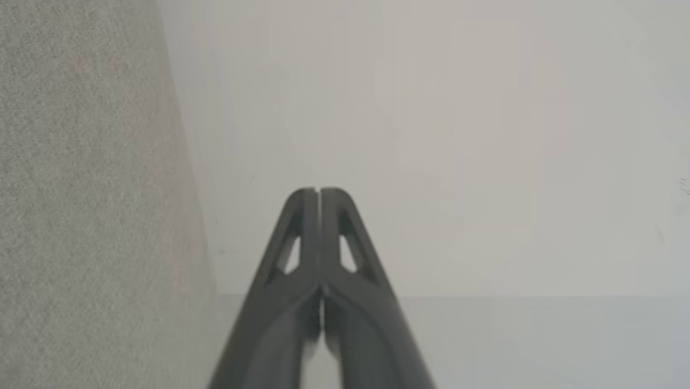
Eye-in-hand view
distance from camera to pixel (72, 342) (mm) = 253
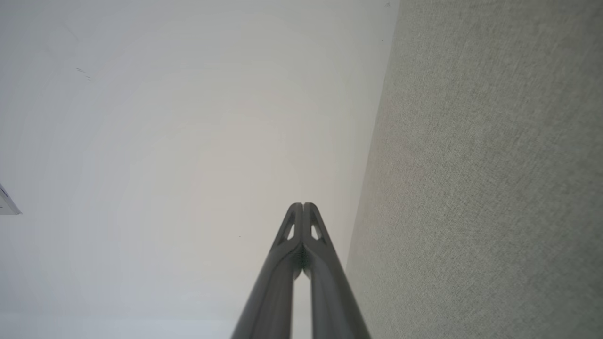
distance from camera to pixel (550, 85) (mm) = 113
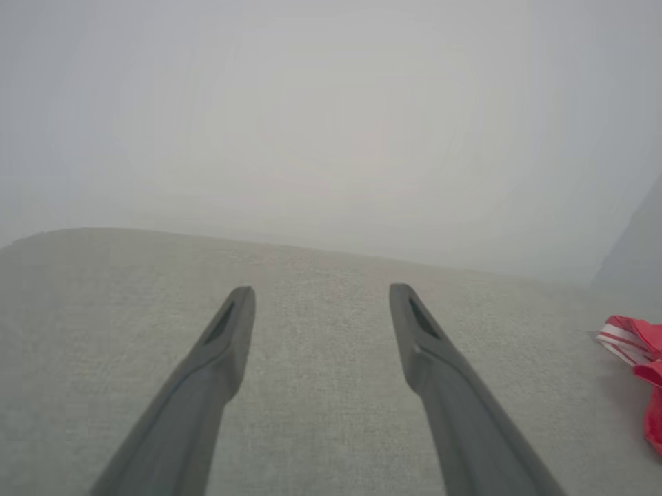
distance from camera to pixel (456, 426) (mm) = 62
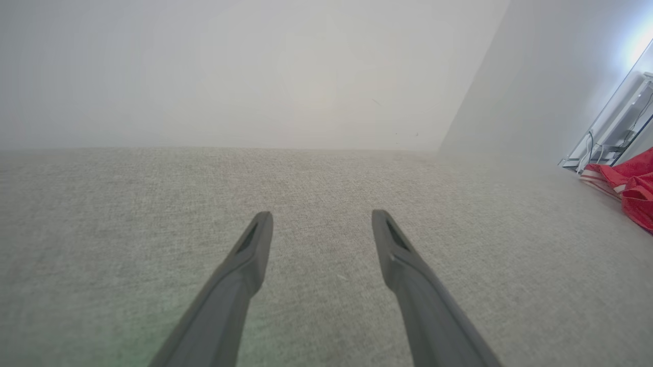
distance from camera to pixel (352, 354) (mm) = 103
